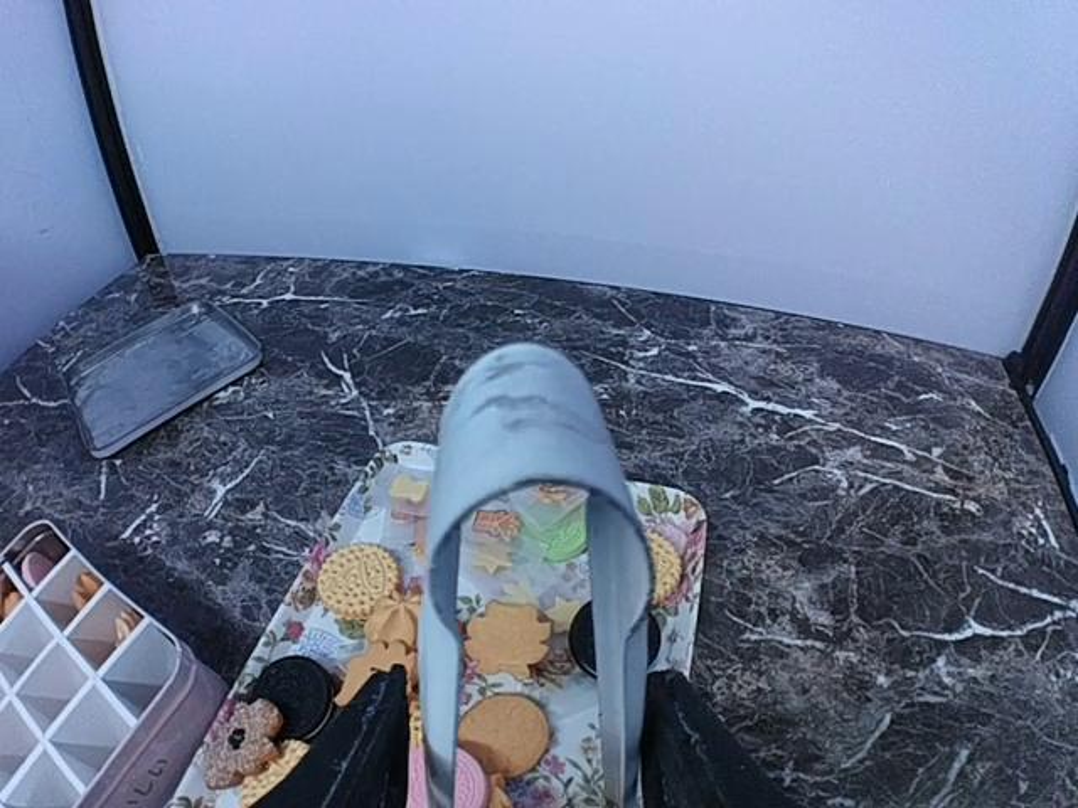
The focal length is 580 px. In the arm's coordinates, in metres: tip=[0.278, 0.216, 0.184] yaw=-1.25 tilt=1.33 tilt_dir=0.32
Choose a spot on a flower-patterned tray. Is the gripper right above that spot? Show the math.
Flower-patterned tray: at (566, 778)
Going straight down, the gripper lands at: (525, 697)
Gap right in the picture ≈ 0.014 m
Gap up in the picture ≈ 0.026 m (measured parallel to the ground, though from here the point appears below the landing spot)
Picture right, in the arm's axes = (cos(yaw), sin(yaw)) = (cos(-1.25), sin(-1.25)) = (0.315, -0.949)
Picture up, in the arm's axes = (-sin(yaw), cos(yaw)) = (0.949, 0.315)
Move = gap right * picture right + gap up * picture up = 0.014 * (0.315, -0.949) + 0.026 * (0.949, 0.315) = (0.029, -0.005) m
New position = tip + move = (0.278, 0.216) + (0.029, -0.005) = (0.307, 0.211) m
Distance to move = sqrt(0.029^2 + (-0.005)^2) = 0.029 m
Lined up (within 0.02 m)? 0.029 >= 0.02, so no
